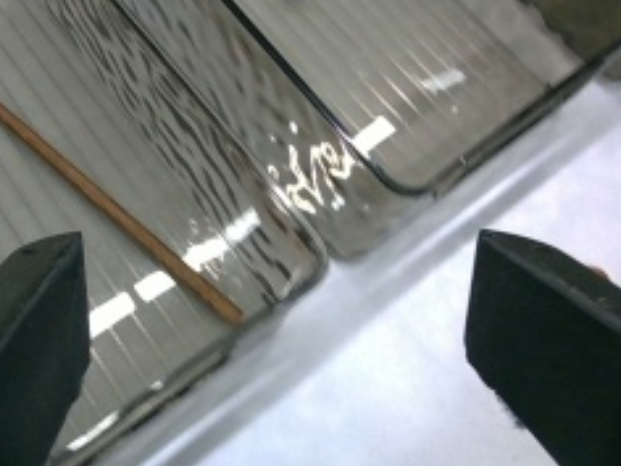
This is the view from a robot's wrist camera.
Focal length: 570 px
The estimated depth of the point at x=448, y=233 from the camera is 26.3 cm.
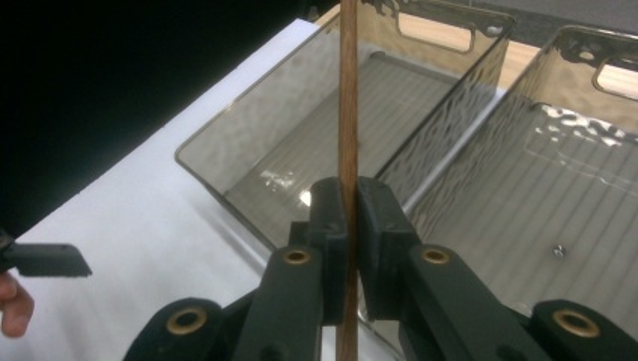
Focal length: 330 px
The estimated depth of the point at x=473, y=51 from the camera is 30.6 cm.
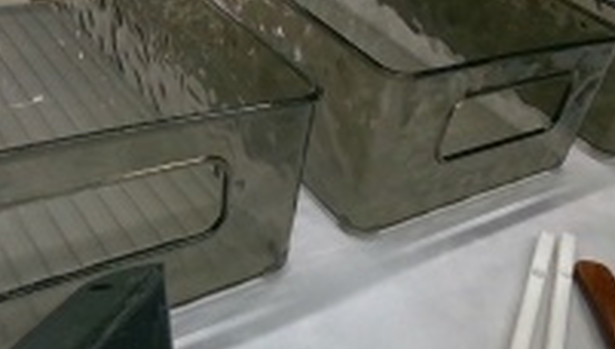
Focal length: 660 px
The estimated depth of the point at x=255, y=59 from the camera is 24.3 cm.
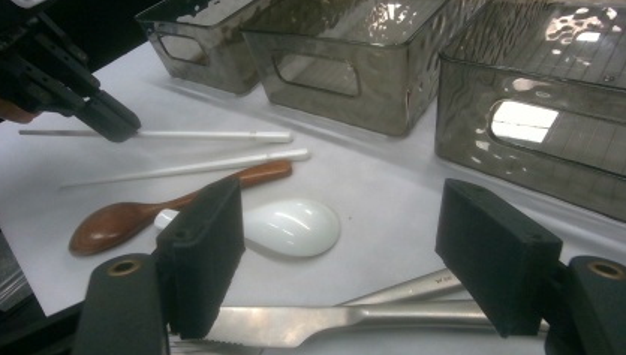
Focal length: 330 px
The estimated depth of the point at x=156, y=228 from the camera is 24.4 cm.
